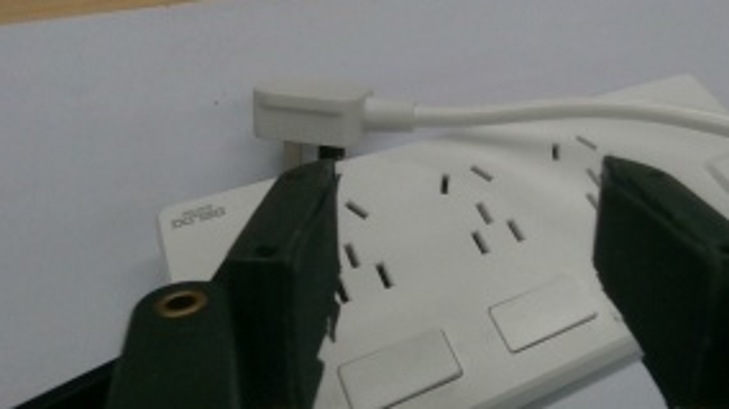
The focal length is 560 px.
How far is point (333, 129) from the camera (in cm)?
17.7
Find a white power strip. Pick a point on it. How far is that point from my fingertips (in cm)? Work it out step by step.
Where the fingertips would meet: at (457, 205), depth ≈ 11.4 cm
White power strip: at (479, 323), depth ≈ 15.1 cm
Ahead = object depth - fingertip depth = 15.1 - 11.4 = 3.7 cm
Right of the fingertips ≈ 0.9 cm
Down from the fingertips ≈ 3.5 cm
Straight-line distance = √(ahead² + right² + down²) = √(3.7² + 0.9² + 3.5²) = 5.2 cm
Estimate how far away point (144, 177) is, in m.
0.20
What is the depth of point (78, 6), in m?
0.28
